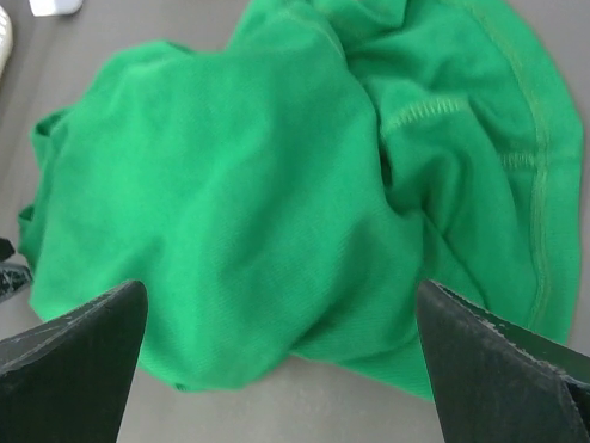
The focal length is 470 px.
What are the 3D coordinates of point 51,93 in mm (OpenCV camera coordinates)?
(-211, -111, 404)

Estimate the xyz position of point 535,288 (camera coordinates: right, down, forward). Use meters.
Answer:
(0.098, 0.027, 0.190)

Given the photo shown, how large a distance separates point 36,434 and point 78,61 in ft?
1.262

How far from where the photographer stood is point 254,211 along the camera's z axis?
198 mm

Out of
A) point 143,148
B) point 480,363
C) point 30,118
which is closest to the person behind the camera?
point 480,363

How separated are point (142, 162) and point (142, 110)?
0.026 meters

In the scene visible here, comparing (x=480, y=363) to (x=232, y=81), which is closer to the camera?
(x=480, y=363)

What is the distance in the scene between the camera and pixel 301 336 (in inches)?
7.98

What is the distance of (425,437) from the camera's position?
198 mm

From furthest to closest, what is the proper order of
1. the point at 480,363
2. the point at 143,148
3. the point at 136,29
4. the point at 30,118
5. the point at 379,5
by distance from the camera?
1. the point at 30,118
2. the point at 136,29
3. the point at 379,5
4. the point at 143,148
5. the point at 480,363

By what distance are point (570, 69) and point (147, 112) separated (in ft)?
0.645

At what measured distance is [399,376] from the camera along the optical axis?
0.203 m

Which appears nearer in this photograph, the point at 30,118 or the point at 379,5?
the point at 379,5

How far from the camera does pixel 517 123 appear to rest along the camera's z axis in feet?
0.684

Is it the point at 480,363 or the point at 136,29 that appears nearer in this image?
the point at 480,363

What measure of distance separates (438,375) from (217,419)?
0.159 meters

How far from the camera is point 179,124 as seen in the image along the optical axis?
220mm

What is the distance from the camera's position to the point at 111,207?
0.249 m

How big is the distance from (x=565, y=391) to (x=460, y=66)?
0.613 feet

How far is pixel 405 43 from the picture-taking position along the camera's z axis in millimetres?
234

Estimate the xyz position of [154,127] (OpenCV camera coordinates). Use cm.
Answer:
(-6.8, -4.6, 22.8)

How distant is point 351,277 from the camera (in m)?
0.198

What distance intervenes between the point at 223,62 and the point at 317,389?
16.0 cm
